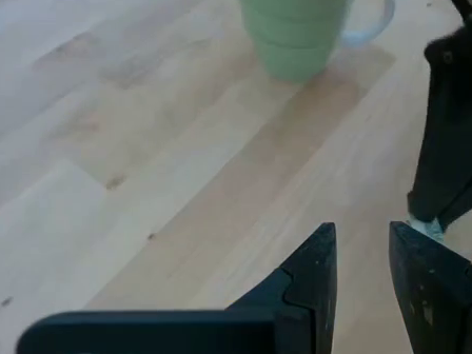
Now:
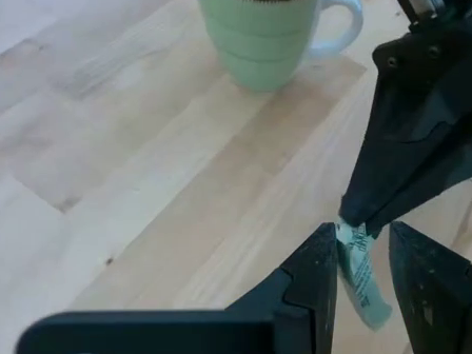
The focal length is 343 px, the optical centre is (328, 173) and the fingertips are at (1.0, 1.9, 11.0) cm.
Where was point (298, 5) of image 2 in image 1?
out of view
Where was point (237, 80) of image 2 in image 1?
[271, 68]
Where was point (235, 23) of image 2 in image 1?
[270, 8]
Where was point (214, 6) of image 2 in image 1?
out of view
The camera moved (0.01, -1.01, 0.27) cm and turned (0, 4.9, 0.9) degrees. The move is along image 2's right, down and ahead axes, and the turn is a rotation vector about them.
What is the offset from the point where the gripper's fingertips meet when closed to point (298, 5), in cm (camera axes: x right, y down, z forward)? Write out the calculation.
Match in image 1: out of view, so can't triangulate
Estimated depth ≈ 20.8 cm
Right of the camera = (x - centre x) · depth / focal length = (298 - 328) · 20.8 / 343 = -1.8 cm
Down from the camera = (y - centre y) · depth / focal length = (5 - 173) · 20.8 / 343 = -10.2 cm
From the fingertips = (right, down, depth) - fingertips = (-1.8, -10.2, 20.8) - (1.0, 1.9, 11.0) = (-2.8, -12.1, 9.8) cm
Would the fingertips close on that exact spot? no
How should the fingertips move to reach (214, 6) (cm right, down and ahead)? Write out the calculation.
Match in image 1: out of view, so can't triangulate
Estimated depth ≈ 20.7 cm
Right of the camera ≈ -7.0 cm
Down from the camera ≈ -10.2 cm
From the fingertips = (right, down, depth) - fingertips = (-7.0, -10.2, 20.7) - (1.0, 1.9, 11.0) = (-8.0, -12.1, 9.7) cm
Would the fingertips close on that exact spot? no
